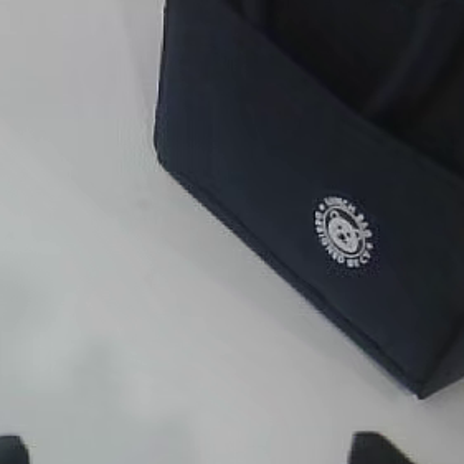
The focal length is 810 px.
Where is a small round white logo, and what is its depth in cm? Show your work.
Location: (347, 227)
Edge pixels: (321, 200), (366, 263)
Apparent size = sqrt((366 - 321)^2 + (263 - 200)^2) = 77 px
Actual size: about 3.4 cm
Distance = focal length * actual size / apparent size = 810 * 3.4 / 77 = 35.8 cm
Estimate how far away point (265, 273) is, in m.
0.43
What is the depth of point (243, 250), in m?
0.45
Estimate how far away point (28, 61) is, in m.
0.55
